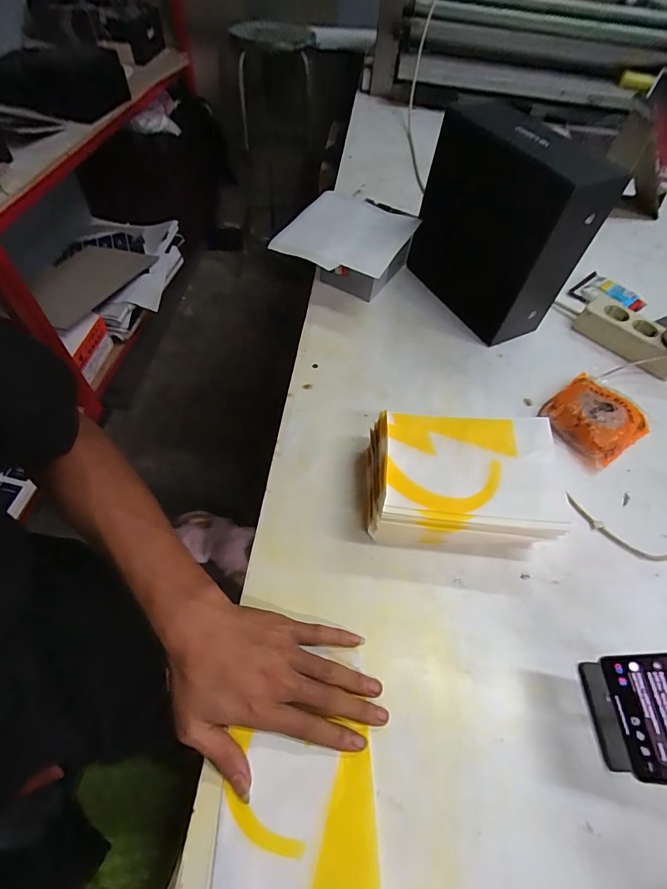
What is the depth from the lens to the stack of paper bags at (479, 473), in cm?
42.6
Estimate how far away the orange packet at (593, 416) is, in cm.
51.5
